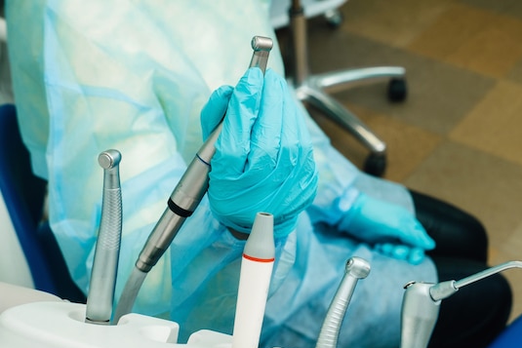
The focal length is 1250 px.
Q: Guess how far the blue latex glove @ [260, 154] is from the lens. Use mm. Return JSON.
A: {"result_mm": 837}
Q: how far apart the blue latex glove @ [260, 154] and the dental tool @ [181, 200]
Use mm. Return JSON.
A: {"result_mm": 75}
Q: Okay, and how long is the dental tool @ [181, 200]? Use mm. Return JSON.
A: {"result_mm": 205}
Q: open gripper how much for the dental tool @ [181, 200]? Use mm. Return JSON.
A: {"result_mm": 18}
Q: the depth at the dental tool @ [181, 200]? Use mm. Return JSON.
A: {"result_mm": 788}
